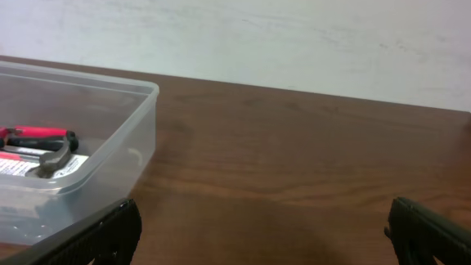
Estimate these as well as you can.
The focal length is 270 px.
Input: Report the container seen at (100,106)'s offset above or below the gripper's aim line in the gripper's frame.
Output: Down 5.7 cm.
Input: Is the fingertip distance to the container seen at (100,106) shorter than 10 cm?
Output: No.
